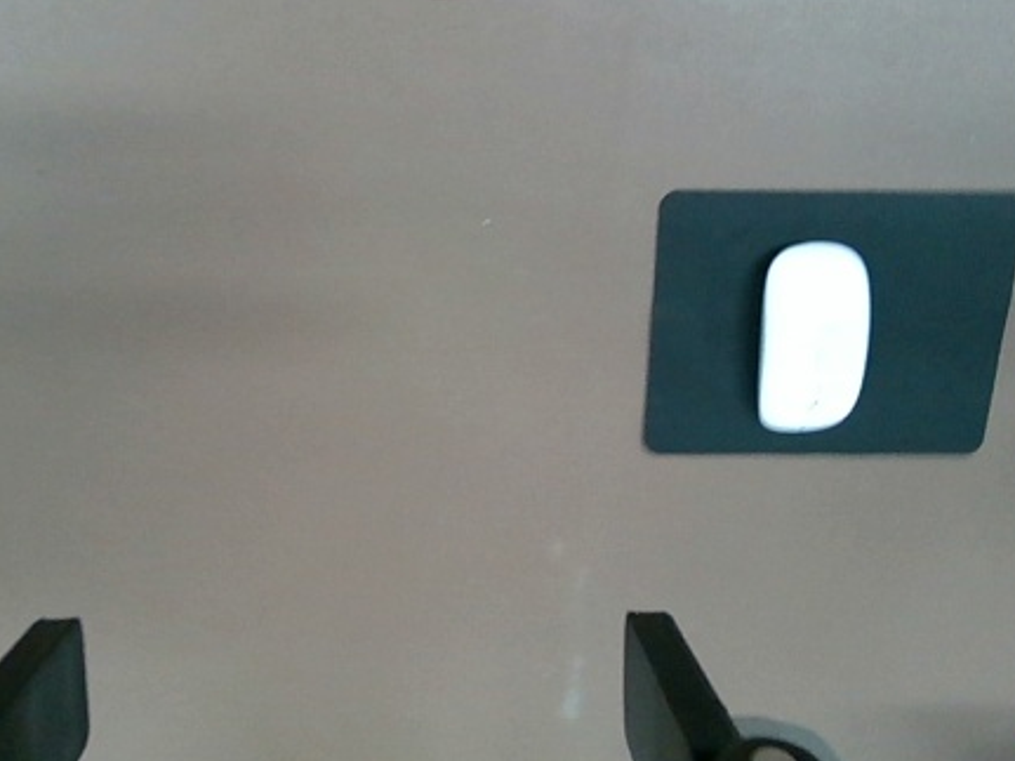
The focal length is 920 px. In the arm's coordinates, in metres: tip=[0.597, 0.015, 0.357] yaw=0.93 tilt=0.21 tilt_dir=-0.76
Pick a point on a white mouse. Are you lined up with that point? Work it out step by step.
White mouse: pixel (816, 305)
Where the gripper would land: (413, 207)
Offset right in the image ≈ 0.225 m
Offset up in the image ≈ -0.057 m
Image right, in the arm's axes = (cos(yaw), sin(yaw)) = (cos(0.93), sin(0.93)) = (0.598, 0.802)
Image up, in the arm's axes = (-sin(yaw), cos(yaw)) = (-0.802, 0.598)
Move = offset right × image right + offset up × image up = 0.225 × (0.598, 0.802) + (-0.057) × (-0.802, 0.598) = (0.180, 0.146) m
New position = tip + move = (0.597, 0.015) + (0.180, 0.146) = (0.777, 0.161) m
Distance to move = √(0.180² + 0.146²) = 0.232 m
Lined up (within 0.02 m)? 0.232 ≥ 0.02, so no
